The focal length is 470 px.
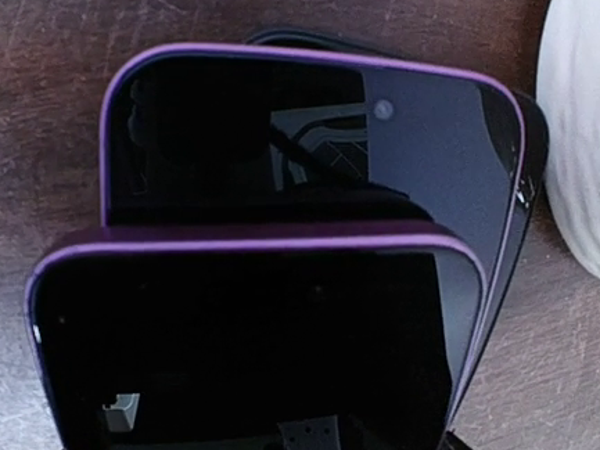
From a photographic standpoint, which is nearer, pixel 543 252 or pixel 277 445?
pixel 277 445

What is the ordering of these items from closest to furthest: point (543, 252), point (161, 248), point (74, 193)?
1. point (161, 248)
2. point (74, 193)
3. point (543, 252)

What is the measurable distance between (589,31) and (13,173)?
120 mm

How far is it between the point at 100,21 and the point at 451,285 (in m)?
0.077

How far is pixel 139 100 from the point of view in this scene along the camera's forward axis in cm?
6.4

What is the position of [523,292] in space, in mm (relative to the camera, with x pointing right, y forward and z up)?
(60, 115, -18)

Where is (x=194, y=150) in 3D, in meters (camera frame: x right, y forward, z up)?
(-0.016, 0.068, 0.011)

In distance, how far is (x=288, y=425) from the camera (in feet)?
0.242

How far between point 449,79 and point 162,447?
0.077 metres

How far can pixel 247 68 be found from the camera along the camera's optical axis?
6.6cm

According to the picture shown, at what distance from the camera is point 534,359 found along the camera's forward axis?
0.408 feet

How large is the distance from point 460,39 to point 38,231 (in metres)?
0.098

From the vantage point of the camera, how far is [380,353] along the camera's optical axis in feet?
0.236

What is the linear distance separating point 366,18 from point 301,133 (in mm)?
34

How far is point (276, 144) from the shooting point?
70 millimetres

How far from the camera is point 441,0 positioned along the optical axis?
0.089 m

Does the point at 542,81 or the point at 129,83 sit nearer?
the point at 129,83

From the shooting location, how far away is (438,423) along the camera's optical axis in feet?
0.268

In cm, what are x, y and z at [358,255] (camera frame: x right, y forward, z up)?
(0.8, 6.4, -0.4)

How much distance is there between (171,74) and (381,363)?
55mm

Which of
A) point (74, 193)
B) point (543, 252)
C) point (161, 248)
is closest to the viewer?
point (161, 248)

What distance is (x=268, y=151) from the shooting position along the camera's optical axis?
0.070 metres

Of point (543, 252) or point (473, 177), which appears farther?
point (543, 252)
